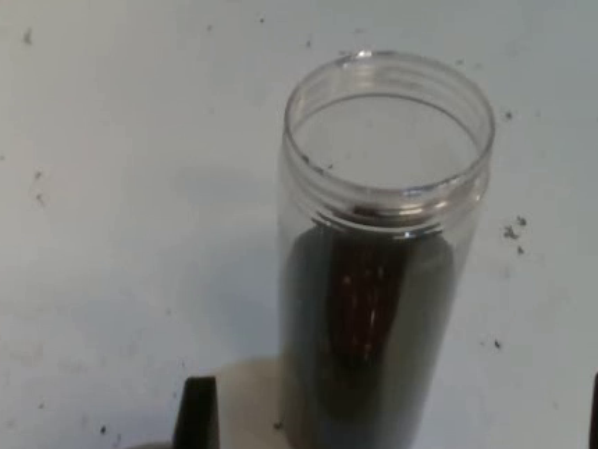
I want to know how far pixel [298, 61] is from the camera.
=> about 56.3 centimetres
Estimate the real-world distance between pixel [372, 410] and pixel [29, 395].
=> about 17.1 centimetres
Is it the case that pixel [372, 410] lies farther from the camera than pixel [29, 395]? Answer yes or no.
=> no
